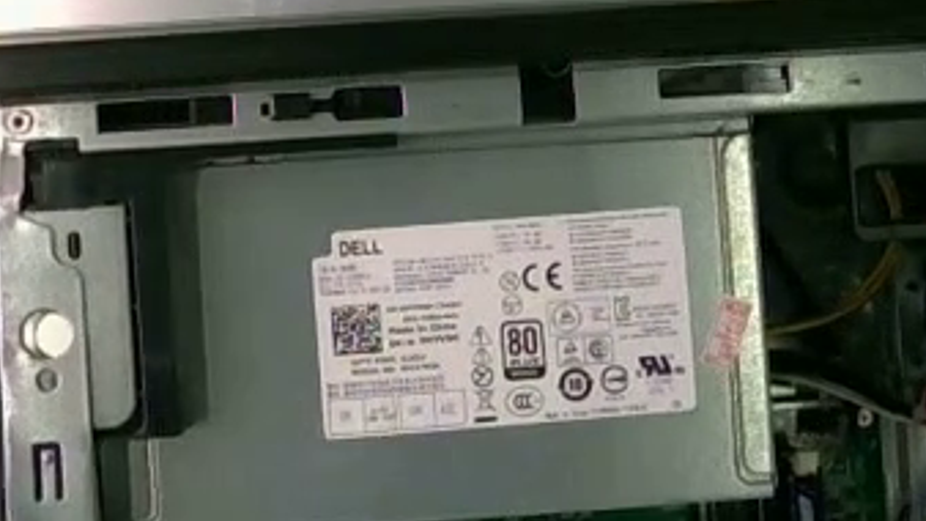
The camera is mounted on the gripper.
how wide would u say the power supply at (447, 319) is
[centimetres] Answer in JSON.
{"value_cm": 7.9}
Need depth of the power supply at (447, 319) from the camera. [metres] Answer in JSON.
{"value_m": 0.223}
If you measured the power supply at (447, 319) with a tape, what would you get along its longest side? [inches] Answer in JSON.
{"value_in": 4.9}
